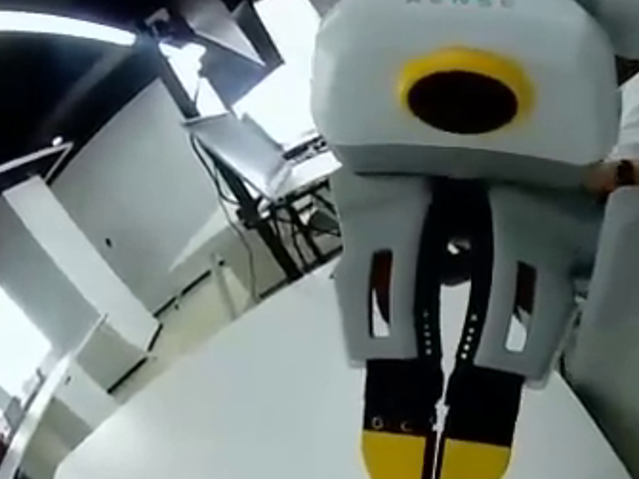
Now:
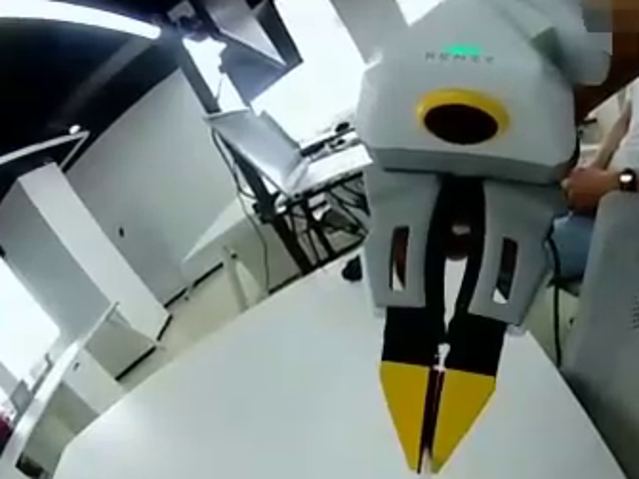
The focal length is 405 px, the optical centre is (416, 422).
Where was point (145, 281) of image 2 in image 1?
[134, 291]
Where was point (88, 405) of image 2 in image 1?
[81, 419]
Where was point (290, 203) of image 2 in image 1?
[274, 207]
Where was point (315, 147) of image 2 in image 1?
[299, 150]
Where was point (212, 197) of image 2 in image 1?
[196, 204]
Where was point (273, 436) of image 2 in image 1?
[266, 449]
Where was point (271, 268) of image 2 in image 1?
[258, 274]
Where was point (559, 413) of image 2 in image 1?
[562, 417]
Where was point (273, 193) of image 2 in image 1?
[256, 198]
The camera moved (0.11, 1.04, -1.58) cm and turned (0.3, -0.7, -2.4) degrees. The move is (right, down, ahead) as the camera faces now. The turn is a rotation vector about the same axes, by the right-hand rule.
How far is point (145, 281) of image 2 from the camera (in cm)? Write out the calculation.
Match in image 1: (134, 291)
Lens distortion: too large to triangulate
Estimated depth ≈ 402.2 cm
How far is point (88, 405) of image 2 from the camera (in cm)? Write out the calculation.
Match in image 1: (81, 419)
Lens distortion: too large to triangulate
Estimated depth ≈ 235.3 cm
